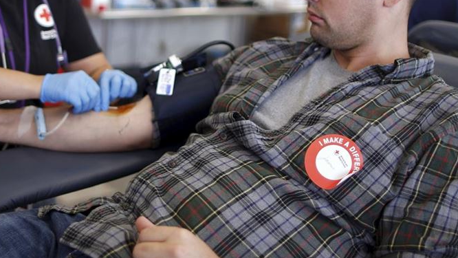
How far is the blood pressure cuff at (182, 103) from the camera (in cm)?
144.6
